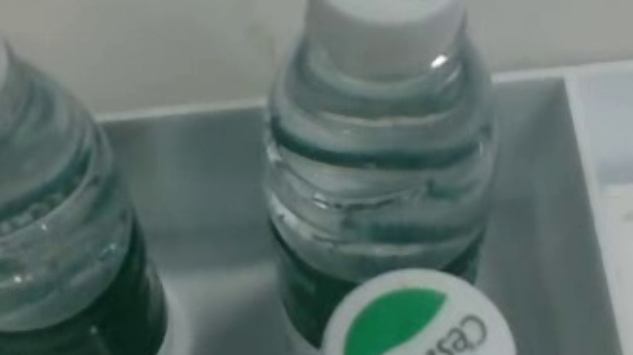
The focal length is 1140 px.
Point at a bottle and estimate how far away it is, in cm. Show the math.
Position in the image: (380, 136)
Opposite edges: (266, 134), (491, 106)
Size in the image = sqrt((491 - 266)^2 + (134 - 106)^2) = 227 px
Actual size ≈ 5.3 cm
Depth = focal length * actual size / size in the image = 1140 * 5.3 / 227 = 26.6 cm
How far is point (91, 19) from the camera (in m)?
0.47
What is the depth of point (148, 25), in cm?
46.8
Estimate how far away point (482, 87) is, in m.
0.26
